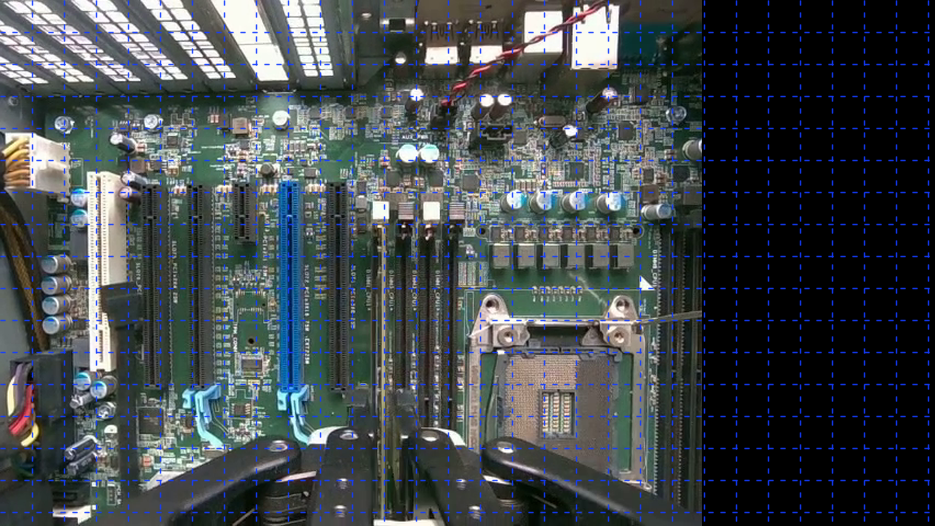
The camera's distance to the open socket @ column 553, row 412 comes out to 19.0 cm.
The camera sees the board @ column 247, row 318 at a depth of 19.6 cm.
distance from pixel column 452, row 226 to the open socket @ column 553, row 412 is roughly 9.5 cm
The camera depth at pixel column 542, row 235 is 18.8 cm.
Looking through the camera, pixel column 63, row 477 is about 20.3 cm away.
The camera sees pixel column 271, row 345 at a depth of 19.6 cm.
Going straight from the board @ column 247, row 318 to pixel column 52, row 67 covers 12.8 cm.
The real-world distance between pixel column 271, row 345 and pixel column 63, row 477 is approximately 11.9 cm.
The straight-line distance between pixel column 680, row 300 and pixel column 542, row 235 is 6.5 cm.
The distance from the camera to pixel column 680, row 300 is 18.4 cm.
